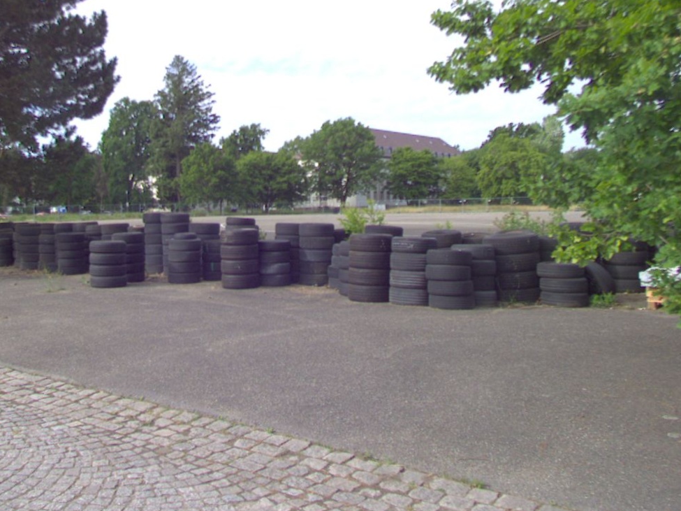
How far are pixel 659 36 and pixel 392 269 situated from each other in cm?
633

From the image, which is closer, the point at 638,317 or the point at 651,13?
the point at 651,13

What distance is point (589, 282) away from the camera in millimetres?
10488

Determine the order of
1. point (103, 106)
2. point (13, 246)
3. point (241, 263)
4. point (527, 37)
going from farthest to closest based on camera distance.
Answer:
point (103, 106), point (13, 246), point (241, 263), point (527, 37)

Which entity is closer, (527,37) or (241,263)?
(527,37)

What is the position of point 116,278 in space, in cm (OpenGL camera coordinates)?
(-406, -42, -1224)

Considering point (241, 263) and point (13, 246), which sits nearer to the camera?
point (241, 263)

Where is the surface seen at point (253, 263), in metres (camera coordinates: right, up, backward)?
(-1.52, -0.13, -12.06)

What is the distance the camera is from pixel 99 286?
477 inches

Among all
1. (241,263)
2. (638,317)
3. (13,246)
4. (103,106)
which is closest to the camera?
(638,317)

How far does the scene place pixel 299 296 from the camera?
448 inches

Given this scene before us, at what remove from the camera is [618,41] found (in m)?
5.09

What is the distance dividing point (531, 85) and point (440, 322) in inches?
146

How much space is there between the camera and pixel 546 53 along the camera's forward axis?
558 centimetres

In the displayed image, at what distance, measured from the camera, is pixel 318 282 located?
12.6m

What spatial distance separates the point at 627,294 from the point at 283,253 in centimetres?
542

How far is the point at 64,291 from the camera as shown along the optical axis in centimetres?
1175

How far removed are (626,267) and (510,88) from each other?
6561 mm

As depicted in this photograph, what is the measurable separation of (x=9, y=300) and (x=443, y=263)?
6.82 metres

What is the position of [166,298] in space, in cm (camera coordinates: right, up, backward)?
(-281, -68, -1103)

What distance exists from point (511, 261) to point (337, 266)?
9.71 ft

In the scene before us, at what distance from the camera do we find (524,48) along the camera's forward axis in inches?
208

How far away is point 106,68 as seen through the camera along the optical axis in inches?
784
